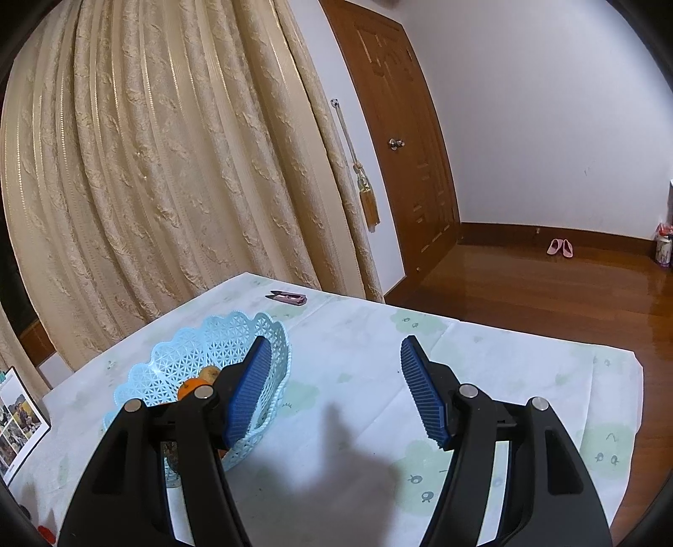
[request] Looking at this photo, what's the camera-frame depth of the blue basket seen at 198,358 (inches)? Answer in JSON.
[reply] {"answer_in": 10.6}
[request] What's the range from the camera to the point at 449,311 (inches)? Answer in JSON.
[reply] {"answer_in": 56.4}
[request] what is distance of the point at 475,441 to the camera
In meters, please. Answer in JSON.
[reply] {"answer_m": 0.051}
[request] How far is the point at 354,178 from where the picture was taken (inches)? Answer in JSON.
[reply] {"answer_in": 46.7}
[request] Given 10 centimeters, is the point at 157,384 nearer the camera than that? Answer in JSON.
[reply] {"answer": false}
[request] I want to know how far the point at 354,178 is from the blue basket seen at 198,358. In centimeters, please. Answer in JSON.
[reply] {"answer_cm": 111.1}
